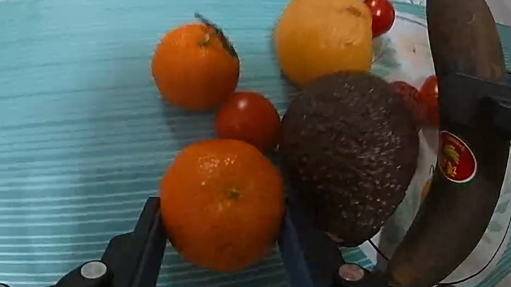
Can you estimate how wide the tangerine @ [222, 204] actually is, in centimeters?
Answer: 4.1
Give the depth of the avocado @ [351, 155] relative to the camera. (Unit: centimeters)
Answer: 11.3
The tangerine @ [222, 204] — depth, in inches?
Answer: 4.0
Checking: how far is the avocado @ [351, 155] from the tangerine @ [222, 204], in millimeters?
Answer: 50
